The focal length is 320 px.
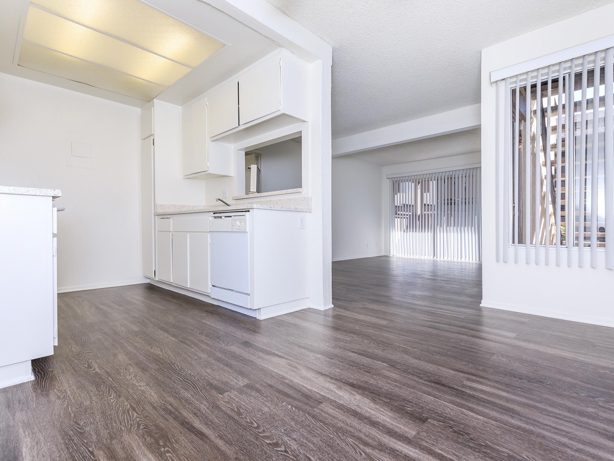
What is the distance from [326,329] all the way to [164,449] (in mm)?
1376

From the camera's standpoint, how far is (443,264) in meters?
6.30

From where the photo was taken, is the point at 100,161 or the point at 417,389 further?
the point at 100,161

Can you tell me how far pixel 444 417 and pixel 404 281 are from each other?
324 cm

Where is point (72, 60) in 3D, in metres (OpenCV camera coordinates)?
(-2.20, -1.60, 3.13)

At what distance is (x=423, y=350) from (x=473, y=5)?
2483 millimetres

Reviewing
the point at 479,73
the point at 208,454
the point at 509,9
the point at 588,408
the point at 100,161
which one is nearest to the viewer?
the point at 208,454

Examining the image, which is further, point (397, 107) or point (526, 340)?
point (397, 107)

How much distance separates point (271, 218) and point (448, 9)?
6.85ft

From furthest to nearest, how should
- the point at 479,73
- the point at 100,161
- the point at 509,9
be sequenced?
1. the point at 100,161
2. the point at 479,73
3. the point at 509,9

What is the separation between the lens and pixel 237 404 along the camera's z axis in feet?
4.28

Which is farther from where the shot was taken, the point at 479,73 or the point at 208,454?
the point at 479,73

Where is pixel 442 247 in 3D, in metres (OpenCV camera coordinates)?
(3.23, 0.39, 7.57)

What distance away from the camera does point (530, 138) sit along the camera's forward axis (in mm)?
2662

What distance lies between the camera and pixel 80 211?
3.83 metres

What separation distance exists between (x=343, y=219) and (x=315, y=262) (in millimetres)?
4520

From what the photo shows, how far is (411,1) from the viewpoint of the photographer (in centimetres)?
234

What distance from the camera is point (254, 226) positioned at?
98.8 inches

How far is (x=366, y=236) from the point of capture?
804cm

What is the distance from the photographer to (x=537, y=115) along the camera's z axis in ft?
8.64

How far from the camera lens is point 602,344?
1888 mm

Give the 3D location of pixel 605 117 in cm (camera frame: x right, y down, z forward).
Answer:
(218, -83, 228)

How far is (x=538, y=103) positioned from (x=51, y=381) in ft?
12.3
